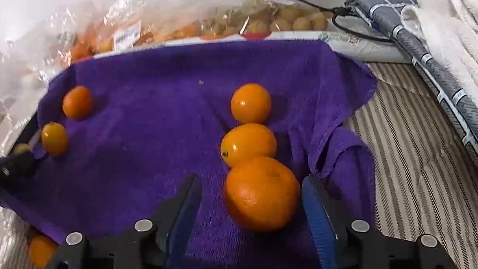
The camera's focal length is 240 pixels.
(1) For the large orange @ x=261, y=187, is its width over 0.05 m?
A: No
B: Yes
Solution: A
(2) Distance of the small orange @ x=250, y=100 from the lens?
A: 0.174 m
B: 0.293 m
Solution: A
(3) between the purple towel and the large orange @ x=261, y=187 which is further from camera
A: the purple towel
B: the large orange
Solution: A
